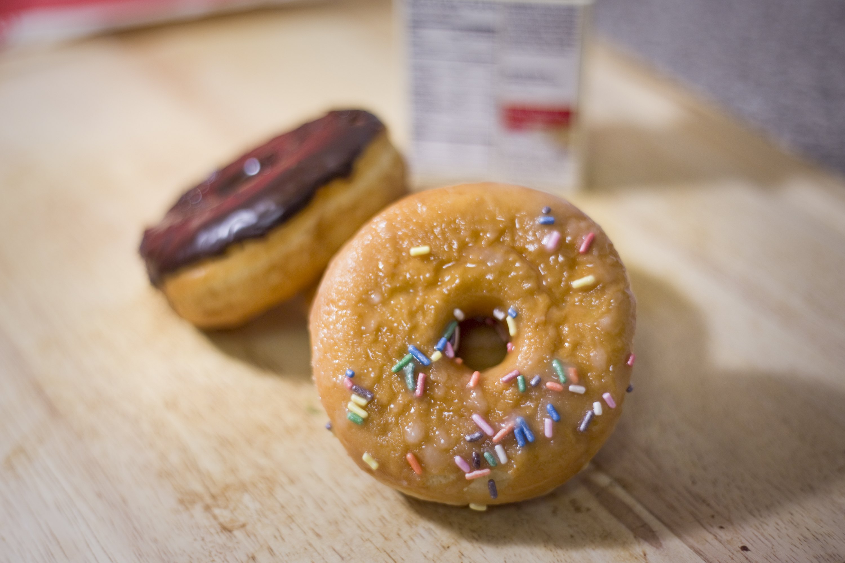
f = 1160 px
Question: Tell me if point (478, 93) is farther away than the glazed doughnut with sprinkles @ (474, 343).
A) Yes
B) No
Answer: A)

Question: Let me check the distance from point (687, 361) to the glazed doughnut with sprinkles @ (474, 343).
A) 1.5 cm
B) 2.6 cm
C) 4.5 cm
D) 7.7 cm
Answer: D)

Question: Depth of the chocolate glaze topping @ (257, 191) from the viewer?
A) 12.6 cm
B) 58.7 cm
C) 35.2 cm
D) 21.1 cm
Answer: C)

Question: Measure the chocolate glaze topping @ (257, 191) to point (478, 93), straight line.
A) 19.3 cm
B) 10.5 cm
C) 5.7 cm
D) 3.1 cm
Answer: B)

